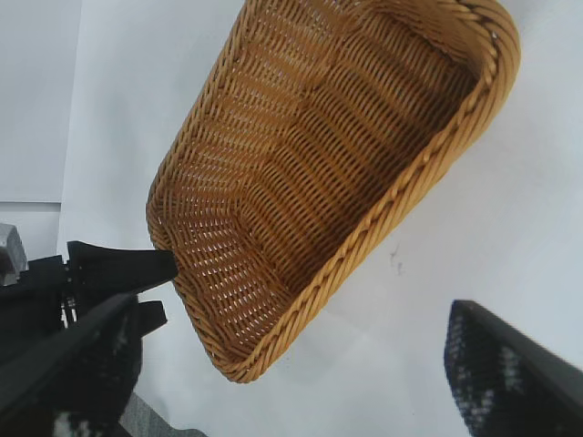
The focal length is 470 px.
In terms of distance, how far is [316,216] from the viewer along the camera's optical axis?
0.377m

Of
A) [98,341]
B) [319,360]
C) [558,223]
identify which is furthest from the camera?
[319,360]

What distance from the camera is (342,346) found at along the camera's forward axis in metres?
0.357

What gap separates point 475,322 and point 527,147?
0.210 meters

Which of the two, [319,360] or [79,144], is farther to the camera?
[79,144]

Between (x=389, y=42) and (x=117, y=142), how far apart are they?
38.9 centimetres

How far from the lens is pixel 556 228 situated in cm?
26.8

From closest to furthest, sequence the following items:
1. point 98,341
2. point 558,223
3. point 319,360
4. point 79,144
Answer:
point 98,341
point 558,223
point 319,360
point 79,144

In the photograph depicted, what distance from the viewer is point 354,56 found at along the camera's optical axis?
0.361 metres

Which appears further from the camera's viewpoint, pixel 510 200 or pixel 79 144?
pixel 79 144

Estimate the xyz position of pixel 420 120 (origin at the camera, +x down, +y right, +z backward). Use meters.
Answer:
(-0.060, 0.087, -0.323)

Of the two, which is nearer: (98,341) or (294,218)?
(98,341)

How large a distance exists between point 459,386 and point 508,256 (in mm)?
192

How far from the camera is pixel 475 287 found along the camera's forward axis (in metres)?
0.295

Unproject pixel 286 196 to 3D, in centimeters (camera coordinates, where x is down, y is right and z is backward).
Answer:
(-1.0, -0.7, -39.9)

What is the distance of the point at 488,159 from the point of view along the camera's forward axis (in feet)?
0.966

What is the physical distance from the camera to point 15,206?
0.657 m

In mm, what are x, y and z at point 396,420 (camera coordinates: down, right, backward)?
(146, 70, -325)

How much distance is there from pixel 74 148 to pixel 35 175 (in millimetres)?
64

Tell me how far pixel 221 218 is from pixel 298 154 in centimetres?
9.5

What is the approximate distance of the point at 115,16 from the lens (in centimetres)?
61.4

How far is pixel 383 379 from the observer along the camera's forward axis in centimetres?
33.3

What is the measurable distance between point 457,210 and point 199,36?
0.333 m
